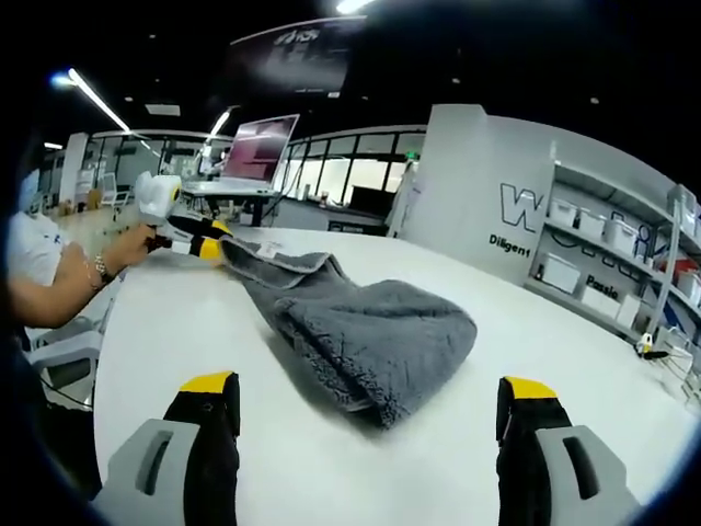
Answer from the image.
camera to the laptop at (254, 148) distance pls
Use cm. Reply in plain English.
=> From the viewpoint of this photo, the laptop at (254, 148) is 62.0 centimeters away.
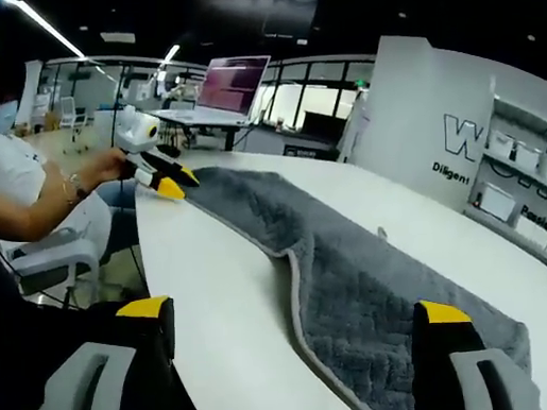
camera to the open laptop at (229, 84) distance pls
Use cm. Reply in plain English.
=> From the viewpoint of this photo, the open laptop at (229, 84) is 73.8 centimeters away.
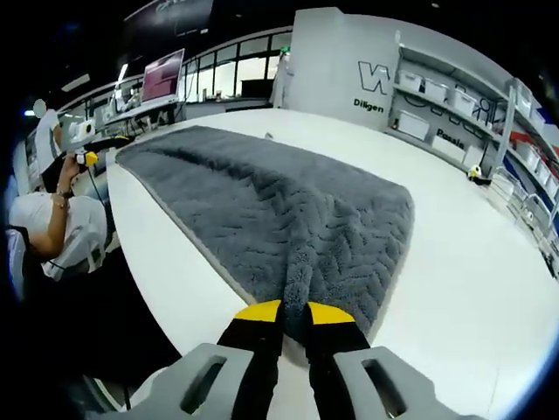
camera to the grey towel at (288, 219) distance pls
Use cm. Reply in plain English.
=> From the viewpoint of this photo, the grey towel at (288, 219) is 18.0 centimeters away.
